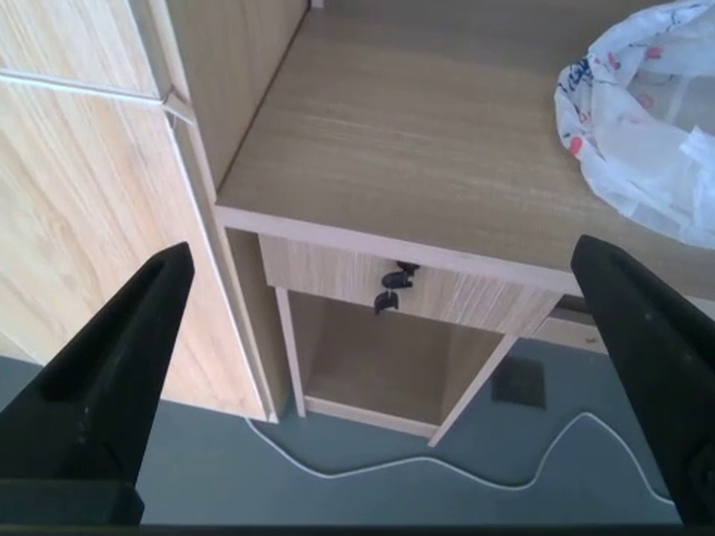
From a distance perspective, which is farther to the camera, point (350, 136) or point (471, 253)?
point (350, 136)

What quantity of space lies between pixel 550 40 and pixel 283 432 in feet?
2.720

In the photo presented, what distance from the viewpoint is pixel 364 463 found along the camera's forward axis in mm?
983

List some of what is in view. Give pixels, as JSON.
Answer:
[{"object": "bag", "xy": [693, 121]}]

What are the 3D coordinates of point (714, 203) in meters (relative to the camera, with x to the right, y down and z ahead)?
(0.259, -0.047, 0.366)

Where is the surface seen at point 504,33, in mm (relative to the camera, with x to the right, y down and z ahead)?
(174, -277, 593)

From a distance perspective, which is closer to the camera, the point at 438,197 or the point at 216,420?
the point at 438,197

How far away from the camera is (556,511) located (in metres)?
0.968

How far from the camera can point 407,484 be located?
3.177 ft

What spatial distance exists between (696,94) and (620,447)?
782 mm

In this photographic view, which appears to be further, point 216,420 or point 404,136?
point 216,420

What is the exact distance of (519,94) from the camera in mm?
529

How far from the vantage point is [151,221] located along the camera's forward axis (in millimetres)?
444

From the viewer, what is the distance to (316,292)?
0.536 meters

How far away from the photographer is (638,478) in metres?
1.013

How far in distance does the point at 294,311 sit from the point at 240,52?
0.337 meters

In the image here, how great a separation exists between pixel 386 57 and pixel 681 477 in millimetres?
535

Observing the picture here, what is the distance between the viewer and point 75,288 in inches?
23.28
